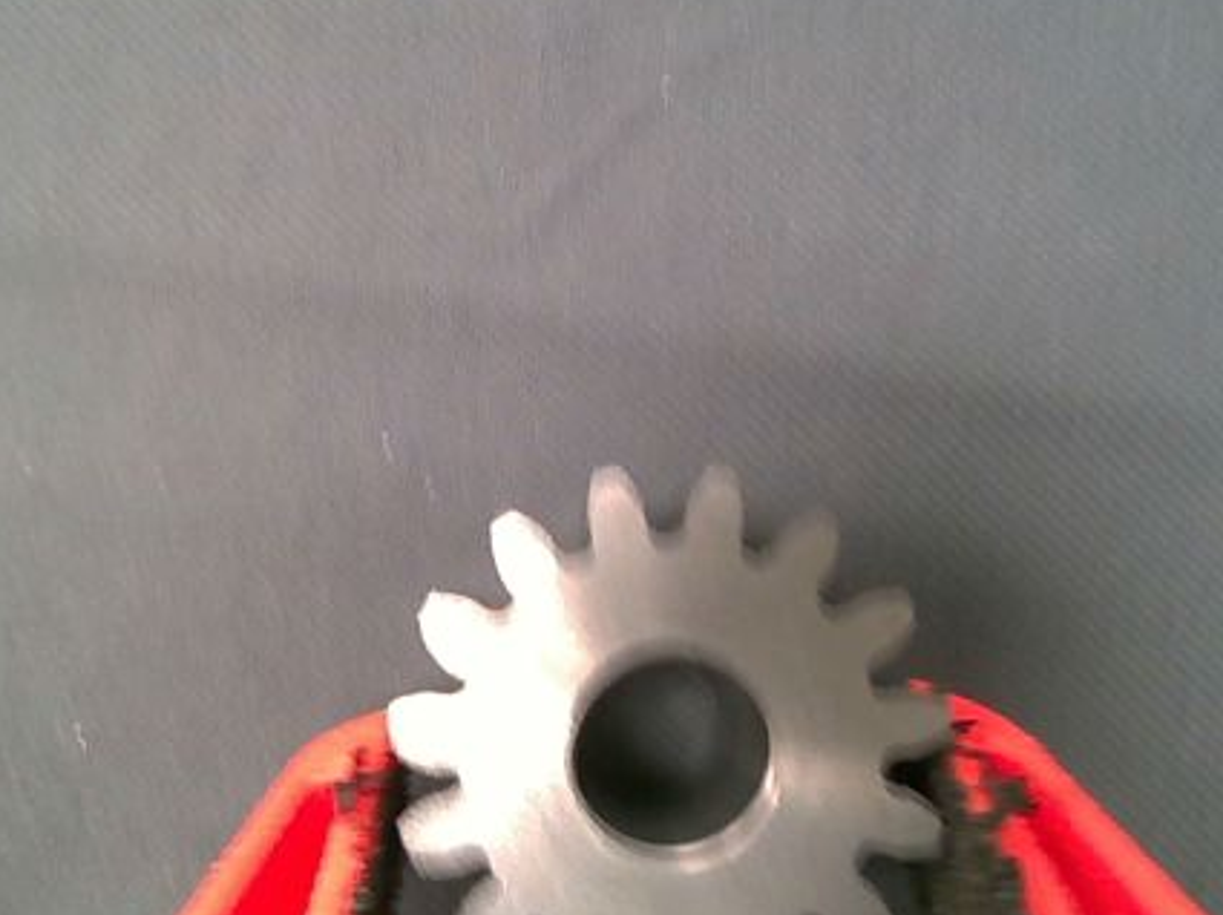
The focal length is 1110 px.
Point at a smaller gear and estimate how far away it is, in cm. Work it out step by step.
Pixel: (542, 766)
Endpoints: (401, 759), (902, 759)
Apparent size = 902 - 401 = 501 px
Real size ≈ 3.6 cm
Distance = focal length × real size / apparent size = 1110 × 3.6 / 501 = 8.0 cm
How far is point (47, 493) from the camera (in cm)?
10.8
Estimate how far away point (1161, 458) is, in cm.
10.9
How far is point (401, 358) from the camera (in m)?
0.109
